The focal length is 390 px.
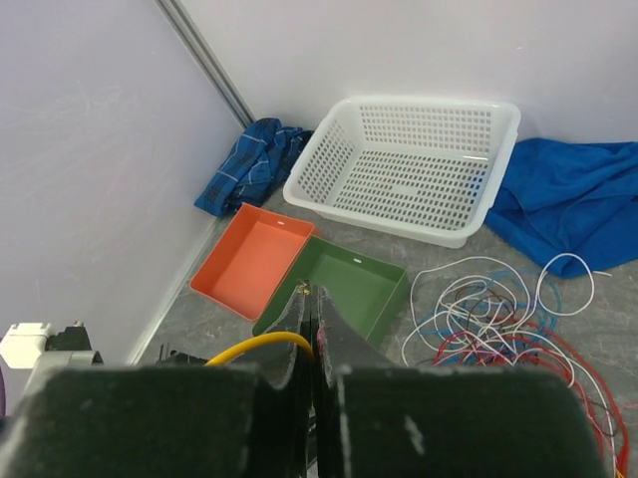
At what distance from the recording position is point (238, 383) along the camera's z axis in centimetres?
3.4

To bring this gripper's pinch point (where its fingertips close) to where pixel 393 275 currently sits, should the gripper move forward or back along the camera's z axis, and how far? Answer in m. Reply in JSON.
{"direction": "forward", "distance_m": 0.472}

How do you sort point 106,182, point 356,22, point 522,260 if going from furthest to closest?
point 106,182 > point 356,22 > point 522,260

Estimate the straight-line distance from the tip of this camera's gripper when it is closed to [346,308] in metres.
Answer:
0.51

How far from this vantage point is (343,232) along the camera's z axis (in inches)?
28.97

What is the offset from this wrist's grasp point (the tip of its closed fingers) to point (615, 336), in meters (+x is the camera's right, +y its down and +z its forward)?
(0.381, 0.102, 0.341)

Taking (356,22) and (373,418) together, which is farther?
(356,22)

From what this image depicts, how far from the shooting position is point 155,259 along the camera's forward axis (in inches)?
33.34

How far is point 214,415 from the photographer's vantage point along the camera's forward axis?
0.03m

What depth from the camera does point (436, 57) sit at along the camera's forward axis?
61.5cm

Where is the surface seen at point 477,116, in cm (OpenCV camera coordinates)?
(26.9, -20.9, 65.3)

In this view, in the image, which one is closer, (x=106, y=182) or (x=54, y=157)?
(x=54, y=157)

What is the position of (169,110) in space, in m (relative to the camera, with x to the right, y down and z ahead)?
(-0.306, -0.271, 0.806)

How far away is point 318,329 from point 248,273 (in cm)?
68.6

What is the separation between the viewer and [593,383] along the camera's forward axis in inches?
18.61

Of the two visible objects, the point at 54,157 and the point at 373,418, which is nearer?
the point at 373,418

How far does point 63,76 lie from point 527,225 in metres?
0.78

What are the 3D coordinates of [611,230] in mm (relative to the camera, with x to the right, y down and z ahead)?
(421, -14, 552)

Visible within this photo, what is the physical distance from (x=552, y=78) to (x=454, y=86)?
0.475ft

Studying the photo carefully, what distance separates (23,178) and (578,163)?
0.88m

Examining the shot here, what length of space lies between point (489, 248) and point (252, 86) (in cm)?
61.0

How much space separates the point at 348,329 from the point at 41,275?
2.433 feet

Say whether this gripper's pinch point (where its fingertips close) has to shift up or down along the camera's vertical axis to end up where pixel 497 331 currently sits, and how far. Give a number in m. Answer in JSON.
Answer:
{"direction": "down", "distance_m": 0.106}

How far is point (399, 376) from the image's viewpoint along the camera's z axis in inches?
1.32

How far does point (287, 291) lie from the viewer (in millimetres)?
673

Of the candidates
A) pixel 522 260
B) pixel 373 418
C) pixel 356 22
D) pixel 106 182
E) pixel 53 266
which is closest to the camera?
pixel 373 418

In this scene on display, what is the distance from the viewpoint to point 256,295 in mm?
734
